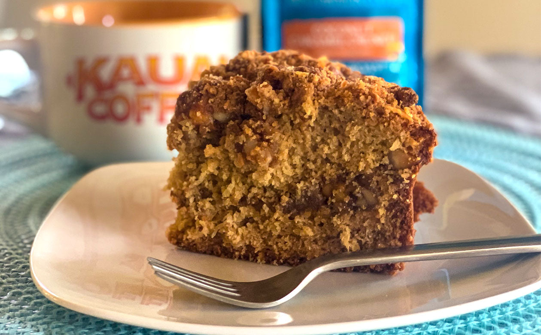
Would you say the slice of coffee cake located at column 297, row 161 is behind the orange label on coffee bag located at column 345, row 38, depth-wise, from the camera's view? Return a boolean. false
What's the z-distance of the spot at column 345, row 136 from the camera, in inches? Somewhere near 10.3 in.
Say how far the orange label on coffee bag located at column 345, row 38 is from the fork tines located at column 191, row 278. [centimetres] It comes to 22.4 cm.
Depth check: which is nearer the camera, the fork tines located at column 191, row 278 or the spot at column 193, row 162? The fork tines located at column 191, row 278.
